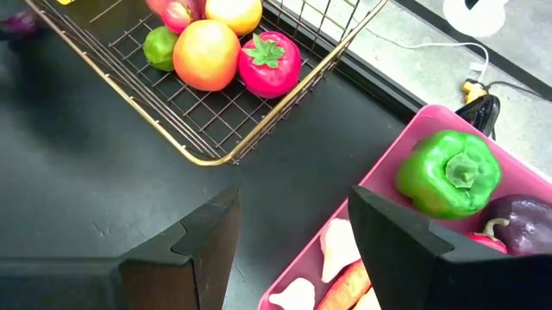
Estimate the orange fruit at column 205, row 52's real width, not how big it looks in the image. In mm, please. 65 mm
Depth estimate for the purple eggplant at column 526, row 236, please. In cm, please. 23.9 cm
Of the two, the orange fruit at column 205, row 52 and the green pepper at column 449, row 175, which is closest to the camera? the green pepper
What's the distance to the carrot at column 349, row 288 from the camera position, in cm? 25.6 cm
